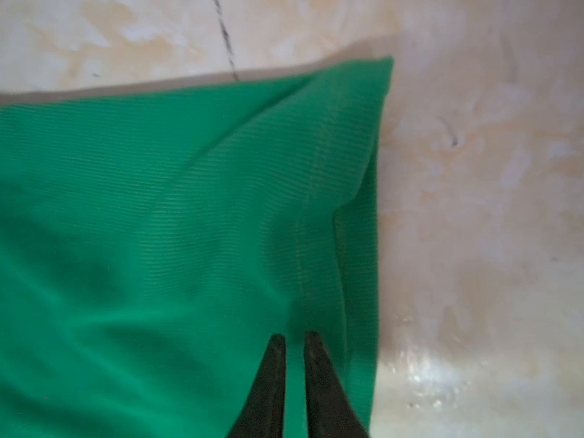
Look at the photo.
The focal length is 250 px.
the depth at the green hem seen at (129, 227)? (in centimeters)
about 10.9 centimetres
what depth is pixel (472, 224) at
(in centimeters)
about 9.1 centimetres
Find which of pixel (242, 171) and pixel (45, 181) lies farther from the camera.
pixel (45, 181)
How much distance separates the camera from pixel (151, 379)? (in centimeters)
about 11.4 centimetres
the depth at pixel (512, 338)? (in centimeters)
about 9.3 centimetres
